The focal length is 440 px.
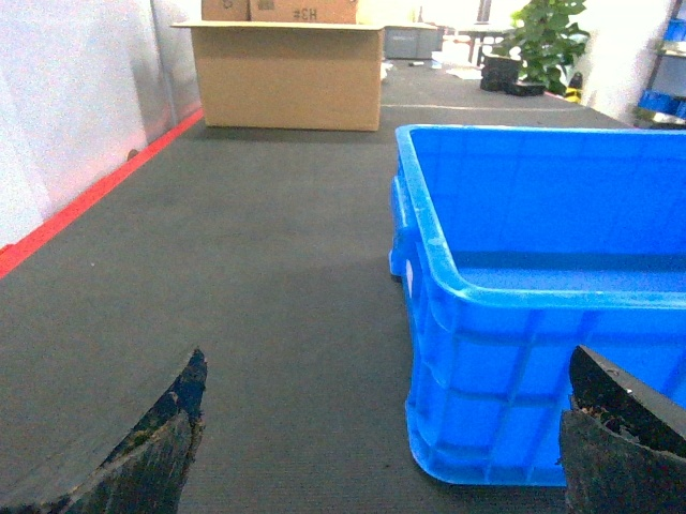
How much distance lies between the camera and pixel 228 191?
772 mm

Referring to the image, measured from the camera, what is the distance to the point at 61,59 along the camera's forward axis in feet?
2.359

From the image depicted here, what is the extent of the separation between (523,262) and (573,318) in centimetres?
34.7

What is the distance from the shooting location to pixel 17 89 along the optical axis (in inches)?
24.82

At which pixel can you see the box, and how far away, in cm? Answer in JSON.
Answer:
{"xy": [536, 278], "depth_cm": 52.2}

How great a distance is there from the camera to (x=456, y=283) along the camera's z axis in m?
0.222

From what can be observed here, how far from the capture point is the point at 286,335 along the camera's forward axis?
437mm

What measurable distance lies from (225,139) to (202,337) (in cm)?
71.7

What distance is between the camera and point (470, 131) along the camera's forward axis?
0.476 meters

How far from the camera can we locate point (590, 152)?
493 mm

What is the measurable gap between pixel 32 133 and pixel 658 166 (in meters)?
0.859

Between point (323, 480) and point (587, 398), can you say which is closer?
point (587, 398)

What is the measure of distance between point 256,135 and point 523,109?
91.5cm

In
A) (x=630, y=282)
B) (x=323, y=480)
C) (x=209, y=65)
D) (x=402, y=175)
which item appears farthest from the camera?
(x=209, y=65)

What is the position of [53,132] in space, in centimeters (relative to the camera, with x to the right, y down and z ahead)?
(-49.0, -21.9, 70.2)

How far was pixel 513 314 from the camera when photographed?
21.9 cm

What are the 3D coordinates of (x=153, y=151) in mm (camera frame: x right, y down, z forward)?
(-446, -256, 961)

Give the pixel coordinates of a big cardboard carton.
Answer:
[287,75]

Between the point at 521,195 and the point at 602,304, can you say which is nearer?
the point at 602,304
